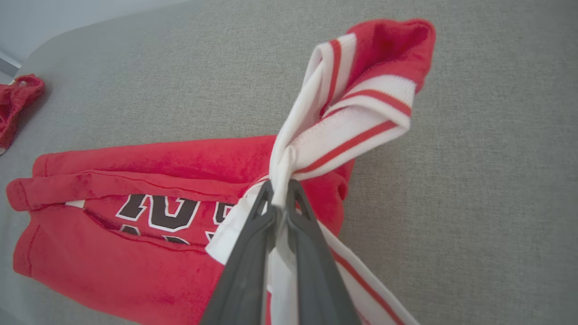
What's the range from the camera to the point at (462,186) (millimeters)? ~145mm.
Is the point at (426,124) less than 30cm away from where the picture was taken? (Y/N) Y.
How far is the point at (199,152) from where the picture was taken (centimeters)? ~18.4cm.
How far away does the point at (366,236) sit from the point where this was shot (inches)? ~5.9in.
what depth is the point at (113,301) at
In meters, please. ~0.170m.
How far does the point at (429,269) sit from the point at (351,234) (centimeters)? ~5.0cm.
